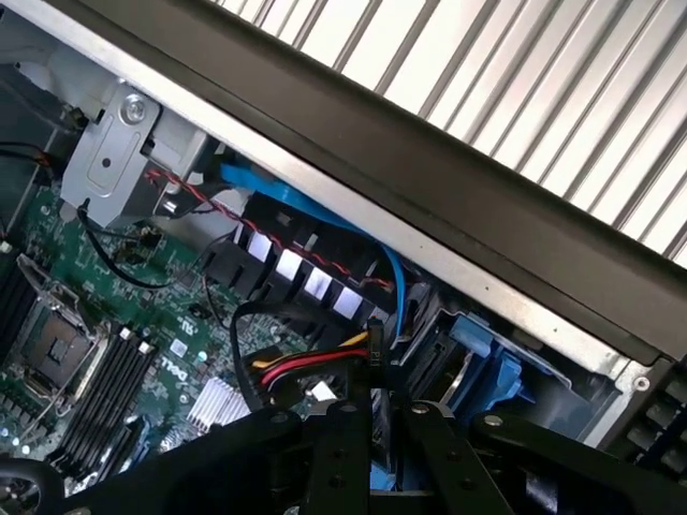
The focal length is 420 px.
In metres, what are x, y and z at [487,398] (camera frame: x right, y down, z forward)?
(0.067, 0.064, 0.196)

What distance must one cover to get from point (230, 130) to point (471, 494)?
0.506 feet

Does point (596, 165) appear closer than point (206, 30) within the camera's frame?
No

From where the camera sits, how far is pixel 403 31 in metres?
0.33

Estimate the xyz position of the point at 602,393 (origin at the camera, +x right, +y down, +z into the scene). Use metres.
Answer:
(0.098, 0.049, 0.157)

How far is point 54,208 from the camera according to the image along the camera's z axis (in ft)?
1.21

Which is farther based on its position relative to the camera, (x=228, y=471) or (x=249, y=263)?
(x=249, y=263)

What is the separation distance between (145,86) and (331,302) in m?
0.14

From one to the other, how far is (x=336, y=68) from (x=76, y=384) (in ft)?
1.16

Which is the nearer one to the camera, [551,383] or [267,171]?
[267,171]

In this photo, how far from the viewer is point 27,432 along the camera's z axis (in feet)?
1.25

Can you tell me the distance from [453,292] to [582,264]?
5.3 centimetres

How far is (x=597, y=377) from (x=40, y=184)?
435 mm

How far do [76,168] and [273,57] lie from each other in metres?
0.18

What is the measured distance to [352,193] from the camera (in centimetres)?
16.4

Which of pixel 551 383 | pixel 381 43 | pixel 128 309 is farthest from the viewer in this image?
pixel 128 309

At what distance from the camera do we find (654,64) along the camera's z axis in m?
0.30

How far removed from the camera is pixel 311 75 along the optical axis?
0.543ft

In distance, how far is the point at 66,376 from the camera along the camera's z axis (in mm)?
373

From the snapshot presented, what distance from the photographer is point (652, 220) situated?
11.84 inches

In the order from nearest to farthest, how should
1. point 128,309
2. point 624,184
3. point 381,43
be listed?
point 624,184 → point 381,43 → point 128,309

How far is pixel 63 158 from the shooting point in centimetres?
35.7

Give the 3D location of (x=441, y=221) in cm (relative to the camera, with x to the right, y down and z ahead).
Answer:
(3.6, -1.5, 15.7)
